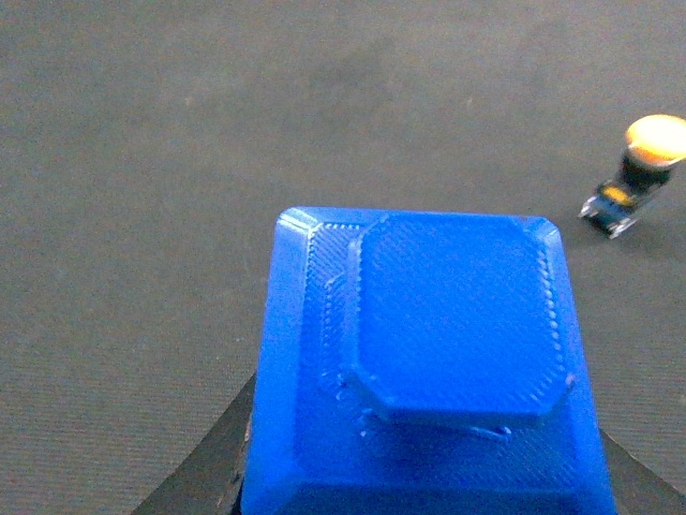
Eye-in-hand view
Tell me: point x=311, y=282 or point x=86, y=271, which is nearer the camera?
Point x=311, y=282

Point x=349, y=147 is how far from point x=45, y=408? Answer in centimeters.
30.7cm

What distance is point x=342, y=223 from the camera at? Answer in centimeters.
6.7cm

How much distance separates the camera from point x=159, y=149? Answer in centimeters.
40.7cm

